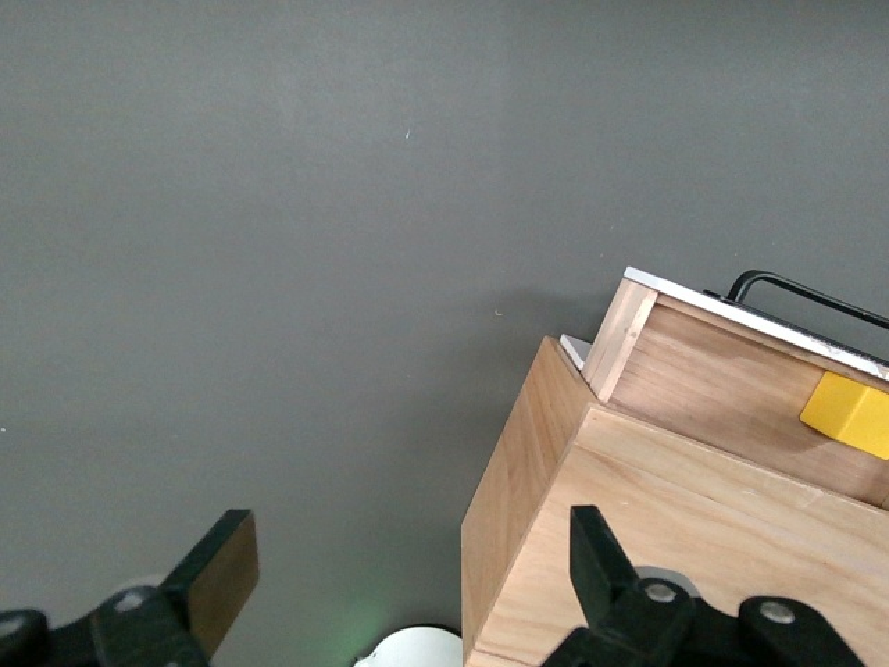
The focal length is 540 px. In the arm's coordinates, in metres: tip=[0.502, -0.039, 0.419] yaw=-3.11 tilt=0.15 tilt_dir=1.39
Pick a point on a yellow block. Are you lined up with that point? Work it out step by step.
Yellow block: pixel (843, 409)
Where the gripper would land: (451, 306)
Gap right in the image ~ 0.316 m
Gap up in the image ~ -0.058 m
Image right, in the arm's axes = (cos(yaw), sin(yaw)) = (cos(-3.11), sin(-3.11)) = (-1.000, -0.032)
Image up, in the arm's axes = (-sin(yaw), cos(yaw)) = (0.032, -1.000)
Move = gap right * image right + gap up * image up = 0.316 * (-1.000, -0.032) + (-0.058) * (0.032, -1.000) = (-0.318, 0.048) m
Goal = tip + move = (0.502, -0.039) + (-0.318, 0.048) = (0.184, 0.009) m
Distance to move = sqrt((-0.318)**2 + 0.048**2) = 0.322 m
Lined up (within 0.02 m)? 0.322 >= 0.02, so no
